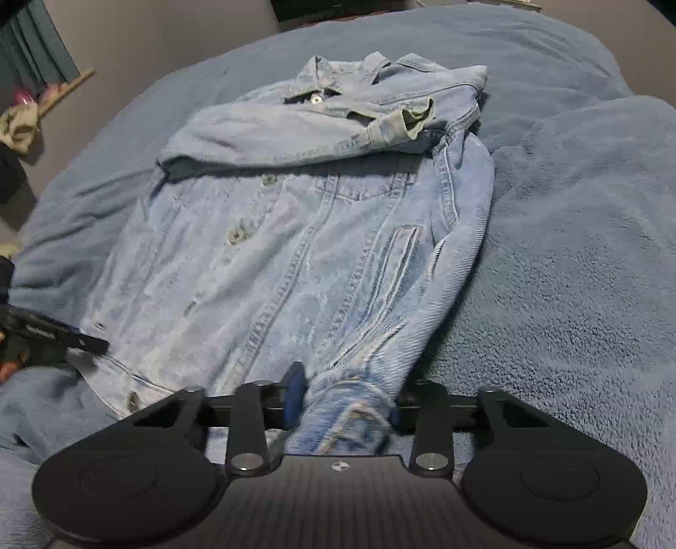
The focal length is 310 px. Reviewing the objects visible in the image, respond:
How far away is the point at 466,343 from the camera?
19.4 cm

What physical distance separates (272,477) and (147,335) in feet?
1.013

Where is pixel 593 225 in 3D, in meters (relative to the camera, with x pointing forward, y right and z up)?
(0.188, 0.205, 0.057)

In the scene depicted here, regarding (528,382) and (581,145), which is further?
(581,145)

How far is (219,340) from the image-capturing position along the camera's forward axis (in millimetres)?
264

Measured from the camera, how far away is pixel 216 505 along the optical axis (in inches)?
1.74

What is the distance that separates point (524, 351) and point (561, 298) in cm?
4.8

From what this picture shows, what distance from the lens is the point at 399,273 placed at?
0.245 m

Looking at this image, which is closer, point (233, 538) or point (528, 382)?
point (233, 538)

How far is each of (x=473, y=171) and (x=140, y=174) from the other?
22.02 inches

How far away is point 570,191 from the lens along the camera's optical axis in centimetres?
21.6

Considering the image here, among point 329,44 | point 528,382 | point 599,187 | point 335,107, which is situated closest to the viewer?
point 528,382

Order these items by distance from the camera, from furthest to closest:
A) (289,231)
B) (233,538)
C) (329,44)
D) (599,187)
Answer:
1. (329,44)
2. (289,231)
3. (599,187)
4. (233,538)

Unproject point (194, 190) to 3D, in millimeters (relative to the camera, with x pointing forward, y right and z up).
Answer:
(419, -217, 158)

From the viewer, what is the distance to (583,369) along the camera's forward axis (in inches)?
5.69

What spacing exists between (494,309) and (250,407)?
0.576 ft

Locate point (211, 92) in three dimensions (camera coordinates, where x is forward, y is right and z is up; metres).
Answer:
(0.644, -0.330, 0.525)

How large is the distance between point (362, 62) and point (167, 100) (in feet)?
2.107

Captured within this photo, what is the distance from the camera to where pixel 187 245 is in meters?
0.354

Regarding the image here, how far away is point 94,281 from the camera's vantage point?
0.376 meters

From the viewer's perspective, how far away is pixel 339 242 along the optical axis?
290 mm

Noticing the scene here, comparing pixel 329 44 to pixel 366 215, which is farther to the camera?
pixel 329 44

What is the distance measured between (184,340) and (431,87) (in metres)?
0.464
